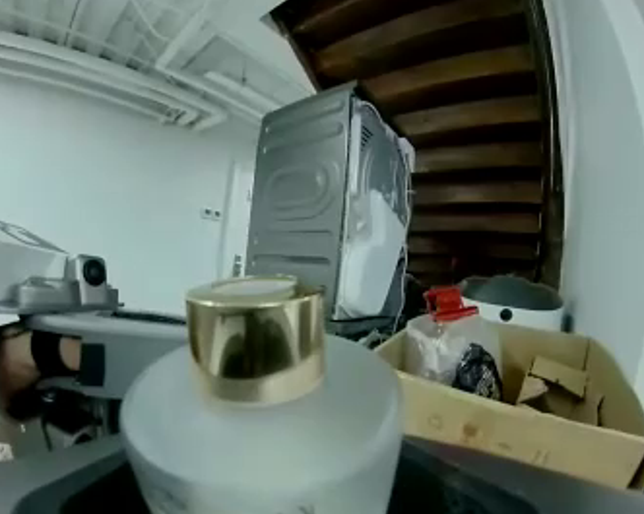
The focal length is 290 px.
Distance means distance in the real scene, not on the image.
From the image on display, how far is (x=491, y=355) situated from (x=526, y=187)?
5.303ft

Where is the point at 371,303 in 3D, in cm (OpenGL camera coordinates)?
(18.3, -16.8, -107.0)

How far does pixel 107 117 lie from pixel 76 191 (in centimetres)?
66.9

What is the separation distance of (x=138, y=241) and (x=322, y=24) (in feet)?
6.692

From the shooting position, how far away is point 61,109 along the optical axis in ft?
5.274

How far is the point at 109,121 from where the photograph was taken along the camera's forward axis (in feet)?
6.298

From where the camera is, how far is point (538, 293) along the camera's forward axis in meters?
1.196

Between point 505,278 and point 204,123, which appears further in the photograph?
point 204,123

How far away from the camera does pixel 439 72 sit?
4.874 ft

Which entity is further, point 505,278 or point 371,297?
point 505,278

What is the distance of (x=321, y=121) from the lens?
108.2 centimetres

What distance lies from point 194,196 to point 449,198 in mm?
2146

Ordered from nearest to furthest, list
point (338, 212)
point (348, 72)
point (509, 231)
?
point (338, 212)
point (348, 72)
point (509, 231)

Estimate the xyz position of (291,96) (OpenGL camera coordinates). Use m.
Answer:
(-0.224, 1.386, -2.394)

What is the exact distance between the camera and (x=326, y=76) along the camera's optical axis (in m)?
1.760

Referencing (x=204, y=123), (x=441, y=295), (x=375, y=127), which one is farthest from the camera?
(x=204, y=123)

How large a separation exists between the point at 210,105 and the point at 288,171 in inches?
62.37

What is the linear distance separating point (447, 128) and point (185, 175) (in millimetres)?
2135

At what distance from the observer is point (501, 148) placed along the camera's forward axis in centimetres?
169.9

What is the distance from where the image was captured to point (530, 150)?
5.236 ft

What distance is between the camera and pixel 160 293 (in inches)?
89.56

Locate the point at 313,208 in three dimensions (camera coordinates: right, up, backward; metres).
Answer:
(-0.030, 0.175, -1.058)

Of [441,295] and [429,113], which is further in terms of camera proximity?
[429,113]
